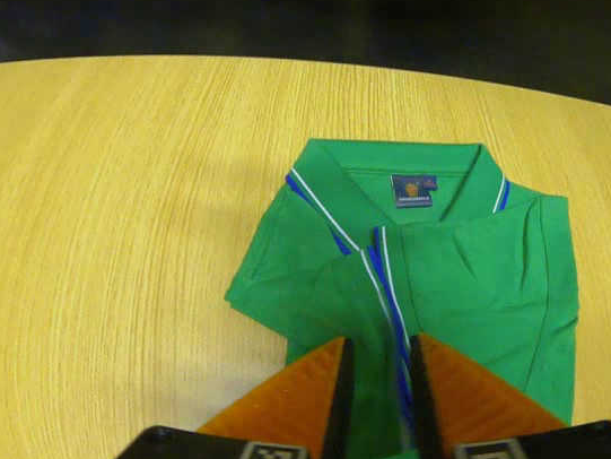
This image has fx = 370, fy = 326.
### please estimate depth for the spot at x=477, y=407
Seen from the camera, the spot at x=477, y=407 lies at a depth of 8.9 cm.

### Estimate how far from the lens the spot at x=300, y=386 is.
The spot at x=300, y=386 lies at roughly 11.5 cm from the camera.

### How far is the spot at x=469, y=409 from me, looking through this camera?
The depth of the spot at x=469, y=409 is 8.9 cm.

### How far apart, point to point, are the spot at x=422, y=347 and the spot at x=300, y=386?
The spot at x=422, y=347 and the spot at x=300, y=386 sit about 5.7 cm from each other.

